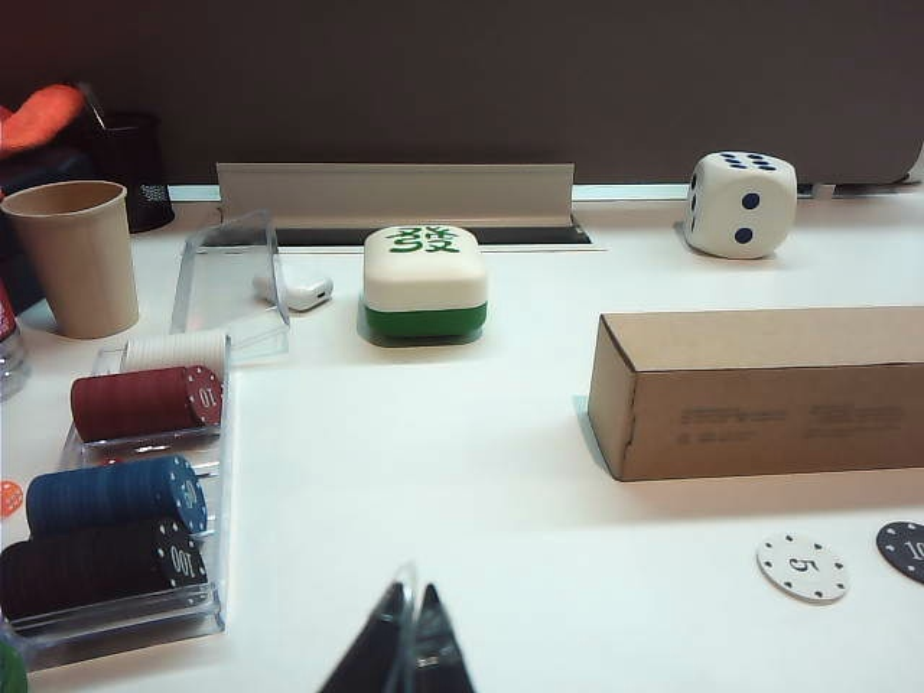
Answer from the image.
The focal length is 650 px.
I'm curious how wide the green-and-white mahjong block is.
0.084m
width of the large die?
0.096m
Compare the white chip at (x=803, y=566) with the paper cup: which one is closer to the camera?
The white chip
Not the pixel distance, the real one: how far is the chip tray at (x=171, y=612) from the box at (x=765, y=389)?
0.282m
